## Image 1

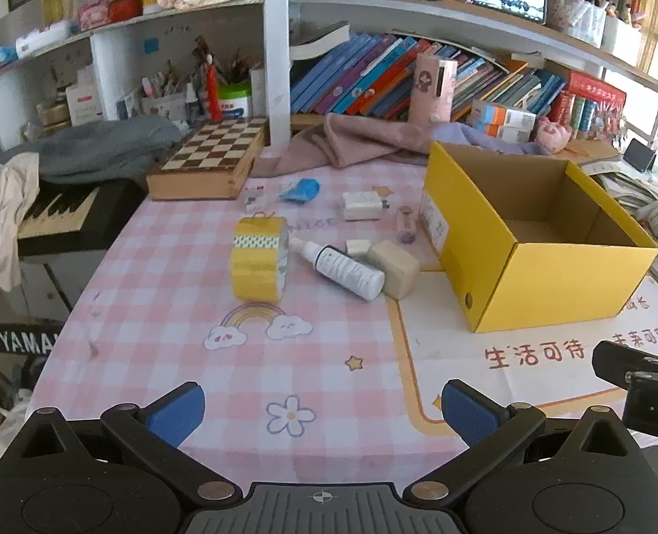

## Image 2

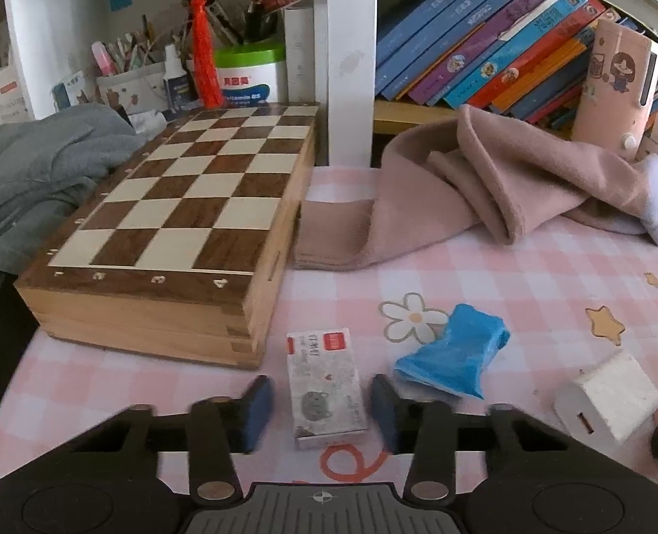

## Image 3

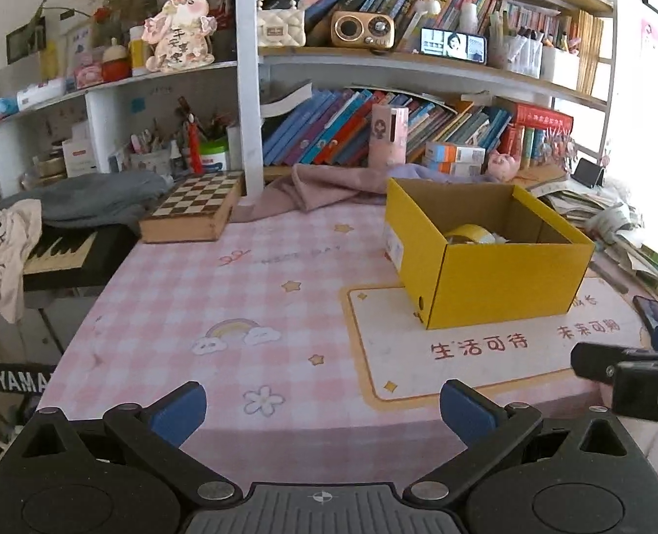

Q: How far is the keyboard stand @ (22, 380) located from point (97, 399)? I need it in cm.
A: 85.3 centimeters
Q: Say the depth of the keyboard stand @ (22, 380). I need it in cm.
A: 78.1 centimeters
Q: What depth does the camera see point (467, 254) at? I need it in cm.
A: 36.8 centimeters
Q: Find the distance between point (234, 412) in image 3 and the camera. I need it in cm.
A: 31.9 centimeters
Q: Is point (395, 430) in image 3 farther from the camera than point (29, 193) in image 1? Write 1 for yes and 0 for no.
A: 0
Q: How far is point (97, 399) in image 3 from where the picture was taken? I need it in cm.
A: 31.5 centimeters
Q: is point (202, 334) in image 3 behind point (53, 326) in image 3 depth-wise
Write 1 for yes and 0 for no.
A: 0
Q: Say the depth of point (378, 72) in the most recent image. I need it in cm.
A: 92.5 centimeters
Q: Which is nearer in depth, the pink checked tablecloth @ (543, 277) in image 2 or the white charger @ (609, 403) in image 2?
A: the white charger
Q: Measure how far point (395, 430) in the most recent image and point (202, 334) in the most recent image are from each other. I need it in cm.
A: 24.7 centimeters
